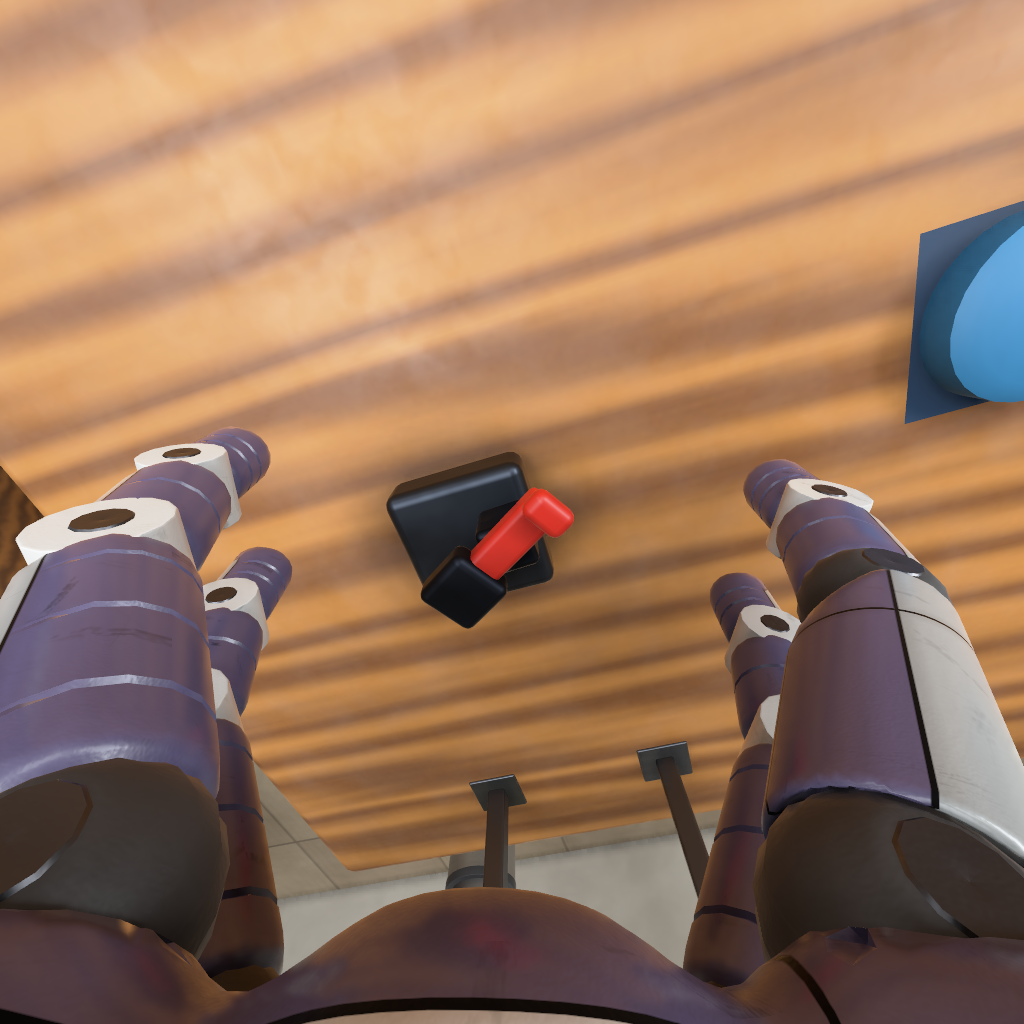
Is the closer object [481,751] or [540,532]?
[540,532]

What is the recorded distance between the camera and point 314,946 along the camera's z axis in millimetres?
1831

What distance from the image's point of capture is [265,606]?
18.5cm

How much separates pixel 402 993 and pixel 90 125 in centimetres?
35.5

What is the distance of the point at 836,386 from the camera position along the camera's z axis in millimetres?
265

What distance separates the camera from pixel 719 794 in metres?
0.44

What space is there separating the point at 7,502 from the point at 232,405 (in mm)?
1270

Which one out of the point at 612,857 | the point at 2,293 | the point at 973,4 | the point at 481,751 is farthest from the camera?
the point at 612,857

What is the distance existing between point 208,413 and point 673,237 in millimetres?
298

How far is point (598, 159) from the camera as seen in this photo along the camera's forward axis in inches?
8.59

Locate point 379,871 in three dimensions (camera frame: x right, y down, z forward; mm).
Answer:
(-598, 1623, 1935)

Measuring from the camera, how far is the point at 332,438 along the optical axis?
281mm

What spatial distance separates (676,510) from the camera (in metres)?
0.30

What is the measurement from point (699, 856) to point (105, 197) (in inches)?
22.73

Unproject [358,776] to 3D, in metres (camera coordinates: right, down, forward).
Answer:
(-0.154, 0.265, 0.429)

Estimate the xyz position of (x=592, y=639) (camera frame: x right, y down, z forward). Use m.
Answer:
(0.066, 0.105, 0.352)

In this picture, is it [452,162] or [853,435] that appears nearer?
[452,162]

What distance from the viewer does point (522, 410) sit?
0.895 ft

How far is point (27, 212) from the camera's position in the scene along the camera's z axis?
0.752 feet

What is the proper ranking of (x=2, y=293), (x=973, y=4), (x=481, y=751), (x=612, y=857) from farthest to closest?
(x=612, y=857) → (x=481, y=751) → (x=2, y=293) → (x=973, y=4)

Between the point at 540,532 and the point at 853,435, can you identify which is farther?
the point at 853,435

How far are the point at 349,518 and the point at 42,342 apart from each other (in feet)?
0.67

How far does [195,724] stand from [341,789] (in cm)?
47.0
